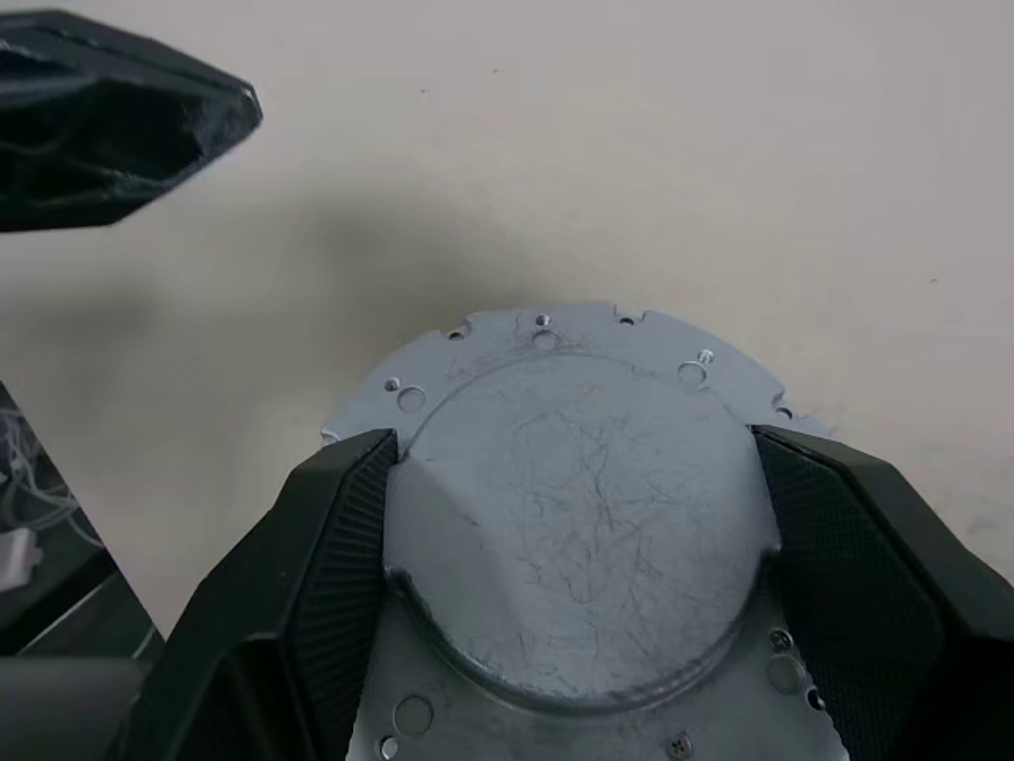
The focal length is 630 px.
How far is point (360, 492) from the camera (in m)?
0.08
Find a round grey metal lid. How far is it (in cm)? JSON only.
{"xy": [582, 531], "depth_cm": 8.7}
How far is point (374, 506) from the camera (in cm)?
8.7
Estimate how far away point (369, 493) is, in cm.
8.5
